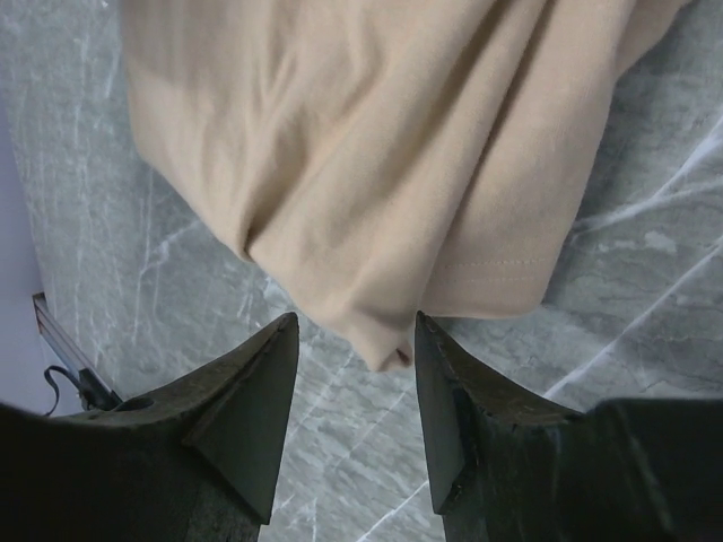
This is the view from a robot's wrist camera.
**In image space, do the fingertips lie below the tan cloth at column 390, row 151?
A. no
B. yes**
B

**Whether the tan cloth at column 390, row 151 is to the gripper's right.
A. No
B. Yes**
B

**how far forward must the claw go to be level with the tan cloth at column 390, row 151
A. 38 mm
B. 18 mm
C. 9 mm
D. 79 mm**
A

